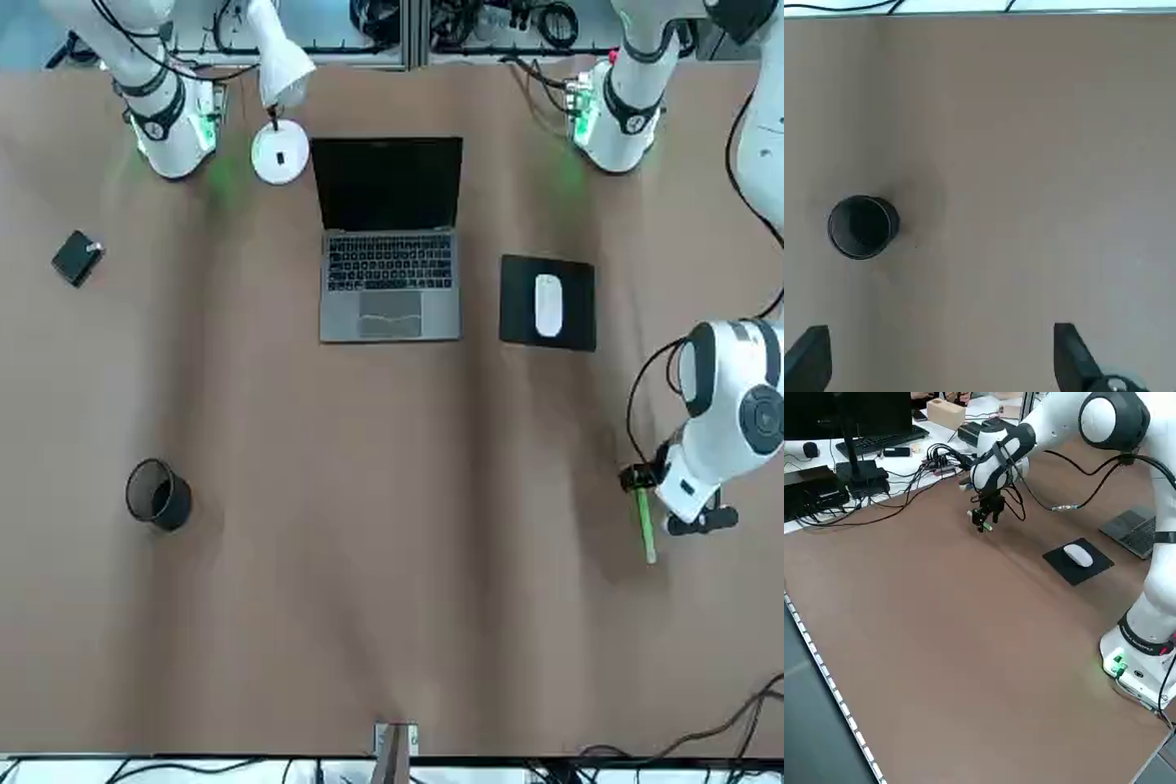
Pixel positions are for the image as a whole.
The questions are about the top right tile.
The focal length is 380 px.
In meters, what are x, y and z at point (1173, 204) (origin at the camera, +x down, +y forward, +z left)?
(0.013, 0.637, -0.321)

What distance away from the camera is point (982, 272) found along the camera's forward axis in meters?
0.621

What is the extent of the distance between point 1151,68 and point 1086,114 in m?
0.137

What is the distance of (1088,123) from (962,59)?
234 mm

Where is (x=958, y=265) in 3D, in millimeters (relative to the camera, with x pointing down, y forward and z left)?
(113, 619, 36)

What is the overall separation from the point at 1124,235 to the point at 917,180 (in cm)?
35.3

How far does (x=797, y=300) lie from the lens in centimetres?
60.5

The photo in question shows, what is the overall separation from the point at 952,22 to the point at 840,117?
0.802ft

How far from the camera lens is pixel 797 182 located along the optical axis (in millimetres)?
607

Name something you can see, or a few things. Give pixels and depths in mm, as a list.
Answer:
- pen holder [861,226]: 595 mm

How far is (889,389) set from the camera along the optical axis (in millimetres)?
611

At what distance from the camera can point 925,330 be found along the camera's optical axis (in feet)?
2.019

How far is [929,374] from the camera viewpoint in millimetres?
615

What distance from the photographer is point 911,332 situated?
2.015 ft

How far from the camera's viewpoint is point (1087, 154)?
631mm
